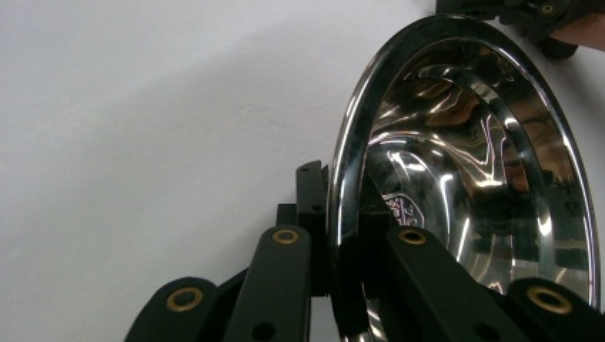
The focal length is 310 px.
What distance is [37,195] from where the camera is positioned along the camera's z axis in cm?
11.9

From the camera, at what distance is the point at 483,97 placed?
145mm

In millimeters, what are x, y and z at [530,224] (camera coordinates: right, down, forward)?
(111, 26, 150)

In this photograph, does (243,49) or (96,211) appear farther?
(243,49)

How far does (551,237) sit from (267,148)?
0.14 metres

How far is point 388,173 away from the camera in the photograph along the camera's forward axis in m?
0.15

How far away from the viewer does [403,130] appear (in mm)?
149

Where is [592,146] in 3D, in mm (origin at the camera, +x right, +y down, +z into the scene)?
(262, -23, 278)

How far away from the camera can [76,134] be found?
128 mm

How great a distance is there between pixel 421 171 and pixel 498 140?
41 millimetres

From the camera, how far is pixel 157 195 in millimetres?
135

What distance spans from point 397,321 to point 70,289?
0.12 metres

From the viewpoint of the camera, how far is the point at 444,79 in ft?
0.43

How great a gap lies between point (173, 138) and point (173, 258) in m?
0.05

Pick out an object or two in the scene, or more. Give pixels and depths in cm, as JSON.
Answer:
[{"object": "bowl", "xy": [463, 177], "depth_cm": 16.2}]

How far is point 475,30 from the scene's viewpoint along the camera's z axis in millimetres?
105
